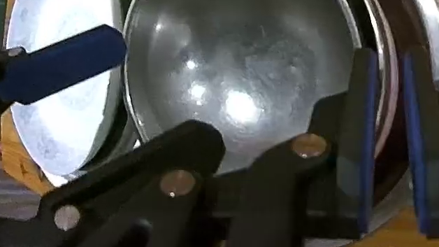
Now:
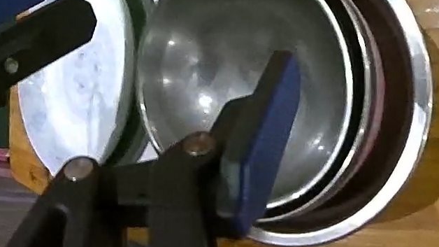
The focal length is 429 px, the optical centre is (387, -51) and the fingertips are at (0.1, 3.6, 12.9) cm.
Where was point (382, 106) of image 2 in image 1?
[396, 94]
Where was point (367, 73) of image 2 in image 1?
[380, 57]
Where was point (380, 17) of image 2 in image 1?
out of view
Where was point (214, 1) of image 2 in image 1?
out of view
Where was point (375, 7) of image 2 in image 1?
out of view
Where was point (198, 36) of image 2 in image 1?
[189, 18]
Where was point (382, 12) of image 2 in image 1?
out of view
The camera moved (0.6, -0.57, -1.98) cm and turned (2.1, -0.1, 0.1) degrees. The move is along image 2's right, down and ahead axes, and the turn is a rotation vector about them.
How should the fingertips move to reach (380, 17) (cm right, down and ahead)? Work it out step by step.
In image 1: out of view, so can't triangulate
Depth ~ 17.9 cm
Right of the camera = (x - centre x) * depth / focal length = (380 - 387) * 17.9 / 429 = -0.3 cm
Down from the camera = (y - centre y) * depth / focal length = (17 - (-51)) * 17.9 / 429 = 2.8 cm
Offset = (right, down, depth) - fingertips = (-0.3, 2.8, 17.9) - (0.1, 3.6, 12.9) = (-0.4, -0.8, 5.0) cm
Between the fingers? no
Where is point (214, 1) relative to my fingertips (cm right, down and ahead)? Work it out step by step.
In image 1: out of view, so can't triangulate
Depth ~ 18.1 cm
Right of the camera ~ -7.8 cm
Down from the camera ~ 2.3 cm
Offset = (right, down, depth) - fingertips = (-7.8, 2.3, 18.1) - (0.1, 3.6, 12.9) = (-7.9, -1.3, 5.2) cm
Between the fingers? no
